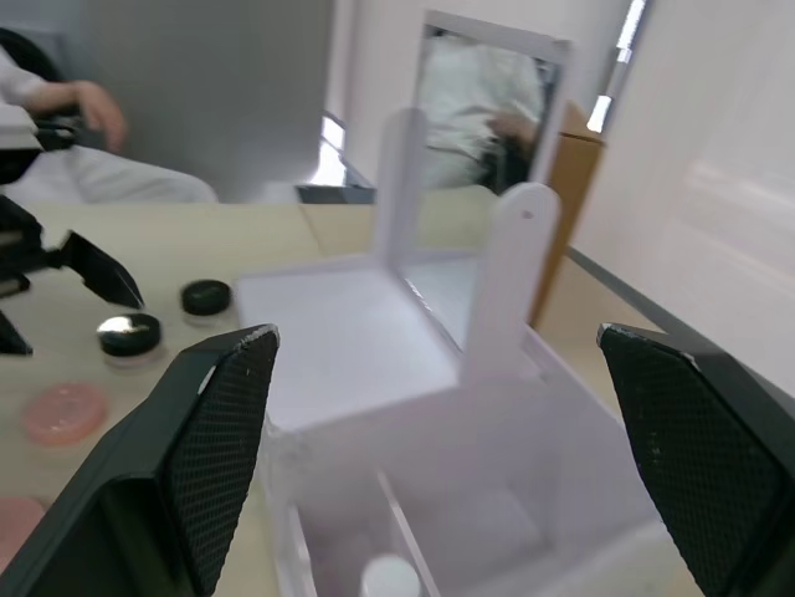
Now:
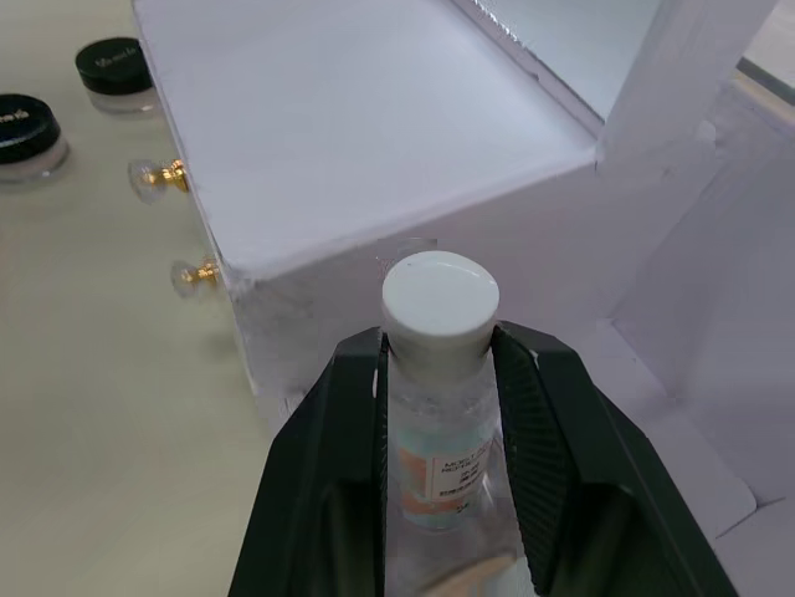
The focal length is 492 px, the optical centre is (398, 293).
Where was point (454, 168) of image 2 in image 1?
[389, 383]
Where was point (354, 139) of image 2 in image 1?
[341, 365]
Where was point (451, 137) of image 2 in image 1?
[392, 367]
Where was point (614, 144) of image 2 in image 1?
[473, 375]
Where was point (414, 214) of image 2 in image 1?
[364, 405]
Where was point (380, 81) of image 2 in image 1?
[361, 333]
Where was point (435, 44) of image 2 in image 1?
[395, 312]
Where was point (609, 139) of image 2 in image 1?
[469, 373]
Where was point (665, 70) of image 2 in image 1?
[490, 343]
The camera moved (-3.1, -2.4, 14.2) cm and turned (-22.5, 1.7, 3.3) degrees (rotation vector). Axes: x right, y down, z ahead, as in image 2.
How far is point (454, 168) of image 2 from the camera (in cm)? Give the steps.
In image 1: (389, 383)
Lens distortion: small
Corrected for the turn = (389, 383) rotated by (22.5, -1.7, -3.3) degrees = (374, 188)
Parallax in x = 374 − 454 = -80 px
Pixels from centre = 374 − 398 = -24 px
Depth = (focal length × move right − pixels from centre × move ahead) ÷ parallax = (492 × (-3.1) − (-24) × 14.2) ÷ (-80) = (-1525.2 − (-340.8)) ÷ (-80) = -1184.4 ÷ (-80) = 14.8 cm
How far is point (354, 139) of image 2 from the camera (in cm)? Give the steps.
In image 1: (341, 365)
Lens distortion: small
Corrected for the turn = (341, 365) rotated by (22.5, -1.7, -3.3) degrees = (323, 172)
Parallax in y = 172 − 139 = 33 px
Pixels from centre = 172 − 293 = -121 px
Depth = (focal length × move down − pixels from centre × move ahead) ÷ parallax = (492 × (-2.4) − (-121) × 14.2) ÷ 33 = (-1180.8 − (-1718.2)) ÷ 33 = 537.4 ÷ 33 = 16.3 cm
